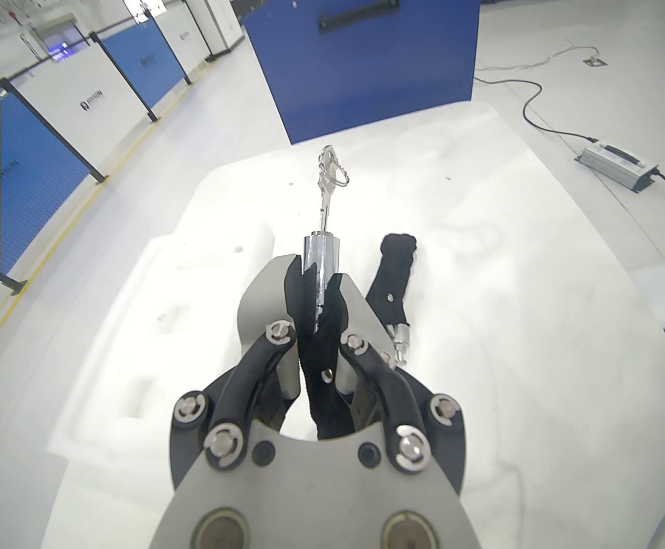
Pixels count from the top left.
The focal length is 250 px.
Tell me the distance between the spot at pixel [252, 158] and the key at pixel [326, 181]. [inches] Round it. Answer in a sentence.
In the real scene, the spot at pixel [252, 158] and the key at pixel [326, 181] are separated by 20 inches, point to point.

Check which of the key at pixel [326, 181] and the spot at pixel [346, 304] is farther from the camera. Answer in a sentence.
Out of the key at pixel [326, 181] and the spot at pixel [346, 304], the one further from the camera is the key at pixel [326, 181].

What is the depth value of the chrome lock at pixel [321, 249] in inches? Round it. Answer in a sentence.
The chrome lock at pixel [321, 249] is at a depth of 5 inches.

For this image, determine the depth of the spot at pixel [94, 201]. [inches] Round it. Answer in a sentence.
The z-distance from the camera to the spot at pixel [94, 201] is 97 inches.

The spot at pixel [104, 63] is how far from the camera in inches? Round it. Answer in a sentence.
The estimated depth of the spot at pixel [104, 63] from the camera is 108 inches.

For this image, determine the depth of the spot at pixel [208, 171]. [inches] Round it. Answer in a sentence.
The spot at pixel [208, 171] has a depth from the camera of 78 inches.

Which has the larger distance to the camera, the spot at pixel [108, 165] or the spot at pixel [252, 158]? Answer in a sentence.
Of the spot at pixel [108, 165] and the spot at pixel [252, 158], the camera is farther from the spot at pixel [108, 165].

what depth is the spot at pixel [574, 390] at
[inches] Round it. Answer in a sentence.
Along the camera's viewing axis, the spot at pixel [574, 390] is 7 inches out.

